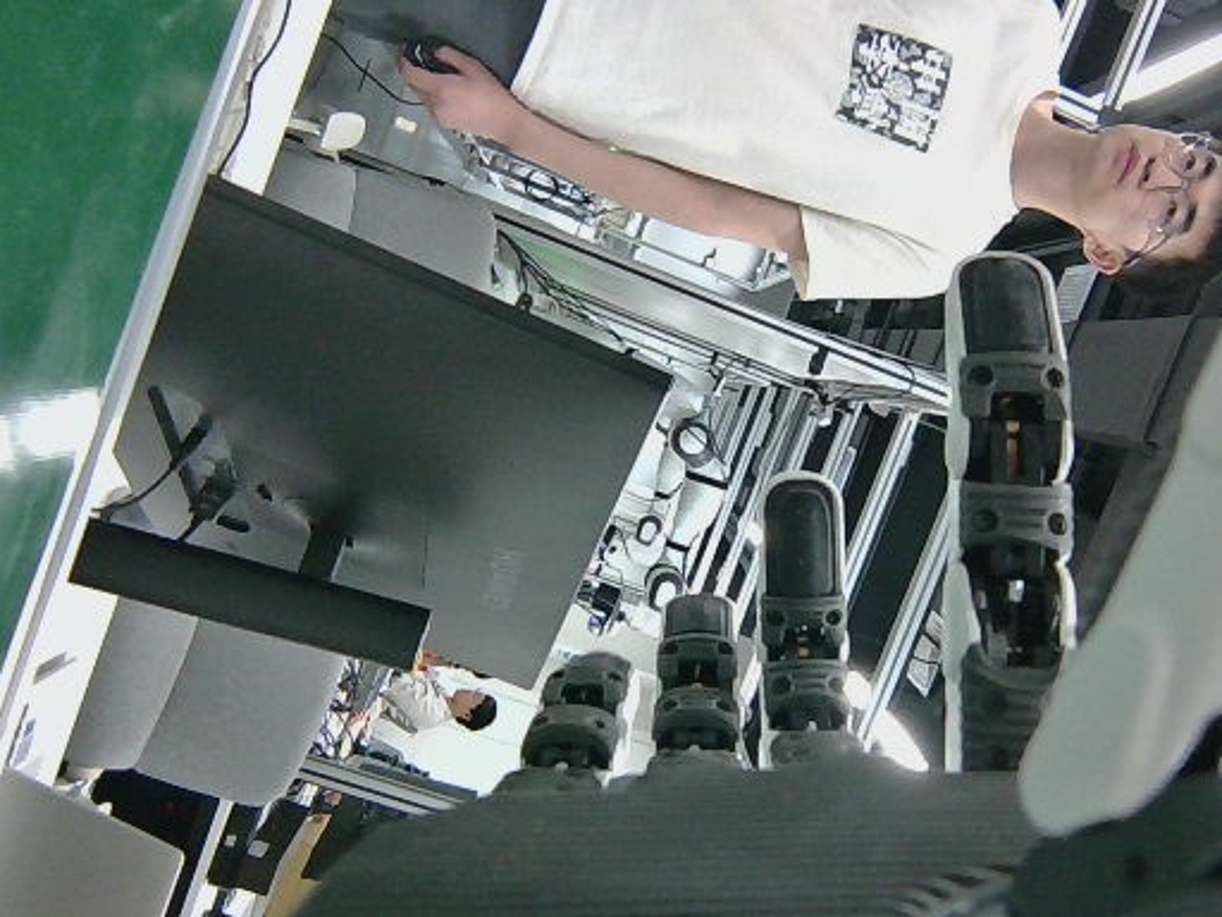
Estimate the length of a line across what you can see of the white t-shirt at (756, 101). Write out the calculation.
Real span ≈ 57.9 cm
Edge pixels: (523, 101), (1029, 101)
Span in the image = 1029 - 523 = 506 px
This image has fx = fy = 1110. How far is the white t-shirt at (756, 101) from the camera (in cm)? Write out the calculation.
Distance = focal length * real span / span in the image = 1110 * 57.9 / 506 = 127.0 cm
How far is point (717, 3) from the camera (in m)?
1.203
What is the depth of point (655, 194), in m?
1.286
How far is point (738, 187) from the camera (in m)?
1.289
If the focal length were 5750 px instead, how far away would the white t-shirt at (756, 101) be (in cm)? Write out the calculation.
Distance = focal length * real span / span in the image = 5750 * 57.9 / 506 = 658.0 cm
